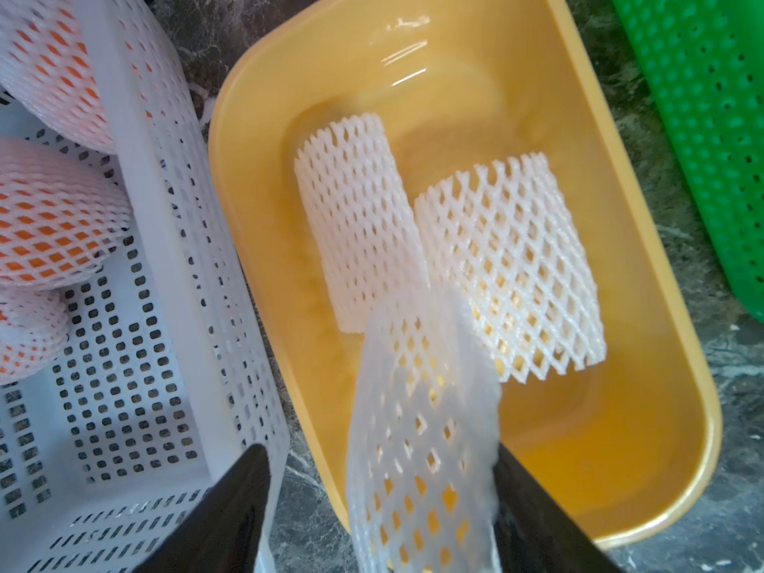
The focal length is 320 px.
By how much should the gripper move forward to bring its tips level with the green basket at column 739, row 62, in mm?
68

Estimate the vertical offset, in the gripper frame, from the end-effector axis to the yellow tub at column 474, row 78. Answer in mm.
up 100

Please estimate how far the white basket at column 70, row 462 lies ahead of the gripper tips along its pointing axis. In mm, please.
103

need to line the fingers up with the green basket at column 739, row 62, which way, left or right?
right

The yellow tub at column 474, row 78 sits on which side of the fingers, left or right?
right

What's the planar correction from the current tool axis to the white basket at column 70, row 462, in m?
left 0.239; down 0.149

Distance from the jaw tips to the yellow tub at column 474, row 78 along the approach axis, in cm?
15.1

